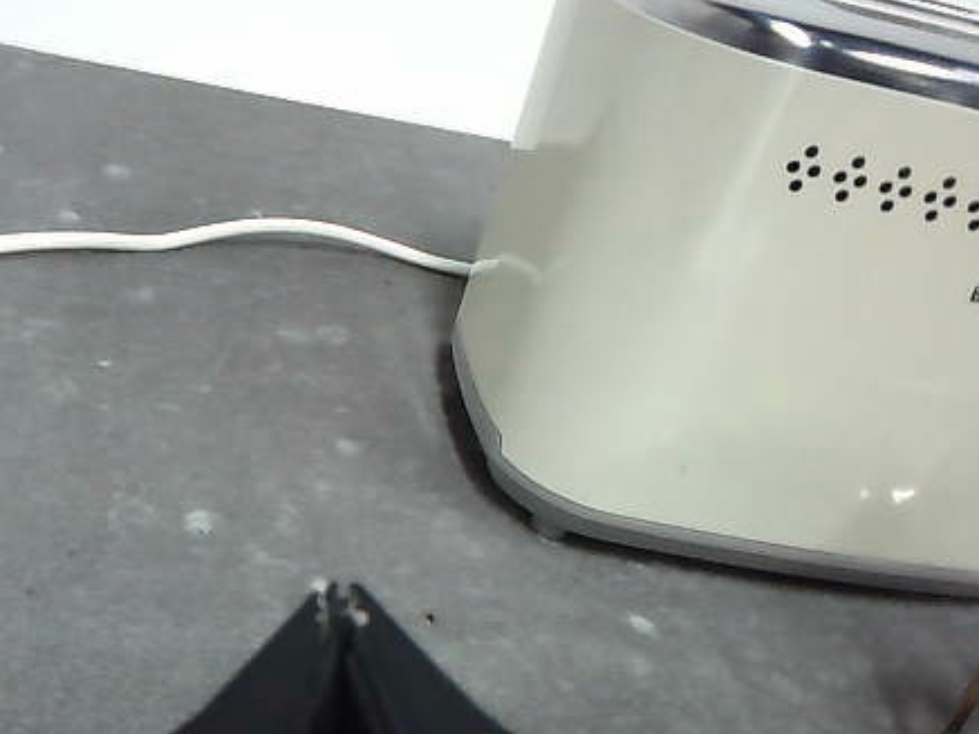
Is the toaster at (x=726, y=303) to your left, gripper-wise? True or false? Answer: False.
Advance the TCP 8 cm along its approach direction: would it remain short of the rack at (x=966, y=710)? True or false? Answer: True.
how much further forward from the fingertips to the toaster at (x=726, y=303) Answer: 17.5 cm.
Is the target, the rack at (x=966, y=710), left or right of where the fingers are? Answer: Right.
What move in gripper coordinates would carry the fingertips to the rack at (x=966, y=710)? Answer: 18.9 cm right, 12.1 cm down, 14.3 cm forward.
